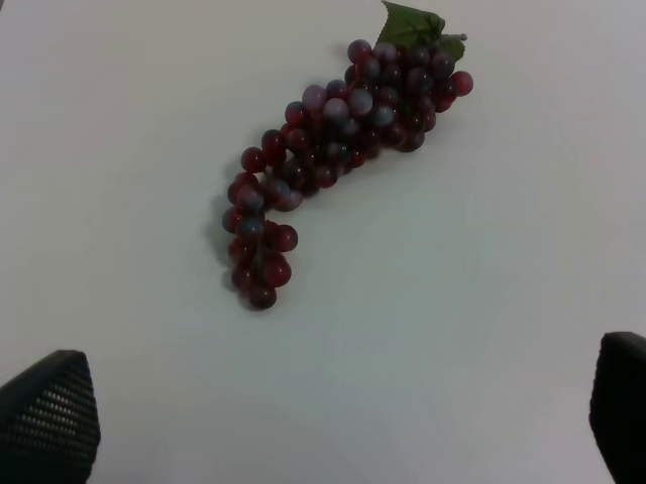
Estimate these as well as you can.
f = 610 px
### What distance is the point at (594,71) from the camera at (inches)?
~20.3 inches

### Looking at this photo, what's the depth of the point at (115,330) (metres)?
~0.397 metres

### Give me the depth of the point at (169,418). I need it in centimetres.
~36.6 centimetres

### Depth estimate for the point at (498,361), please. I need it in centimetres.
~38.2 centimetres

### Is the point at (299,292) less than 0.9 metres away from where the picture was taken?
yes

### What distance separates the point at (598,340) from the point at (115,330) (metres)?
~0.305 metres

